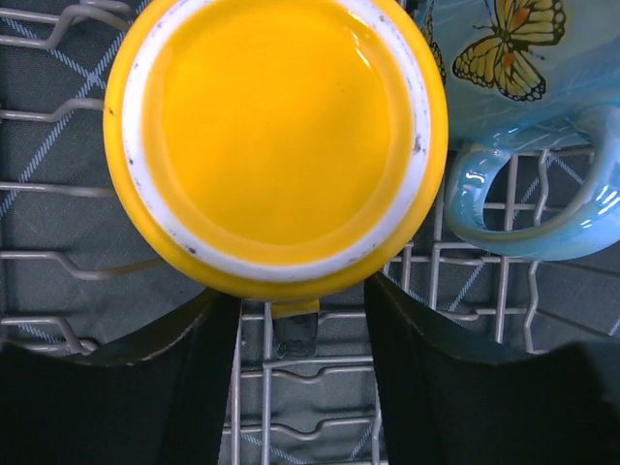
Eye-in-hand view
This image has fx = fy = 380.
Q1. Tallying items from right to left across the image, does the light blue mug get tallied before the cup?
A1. Yes.

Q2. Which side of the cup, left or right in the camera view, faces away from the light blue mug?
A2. Left.

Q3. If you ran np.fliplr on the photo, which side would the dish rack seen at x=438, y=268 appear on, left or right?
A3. Left.

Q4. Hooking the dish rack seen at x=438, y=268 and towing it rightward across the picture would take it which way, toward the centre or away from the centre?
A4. Away from the centre.

